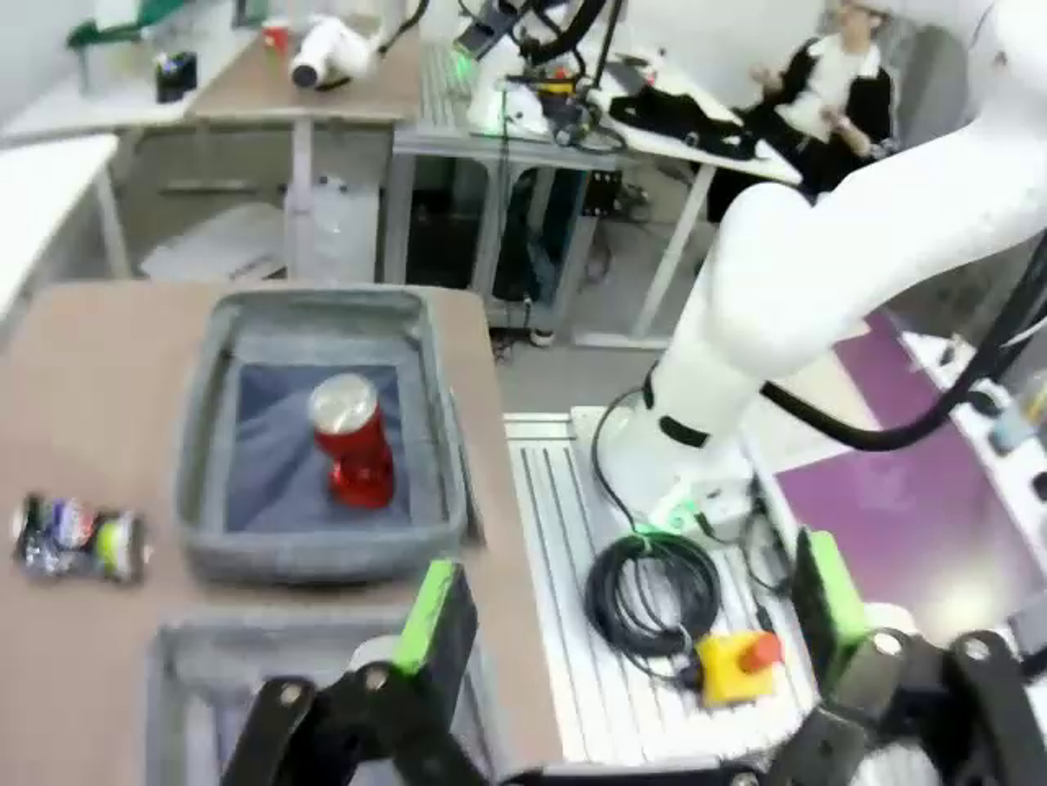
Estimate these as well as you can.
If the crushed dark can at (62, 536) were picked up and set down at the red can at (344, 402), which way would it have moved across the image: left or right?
right
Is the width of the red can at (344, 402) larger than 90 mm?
no
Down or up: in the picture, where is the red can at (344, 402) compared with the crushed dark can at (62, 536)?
up
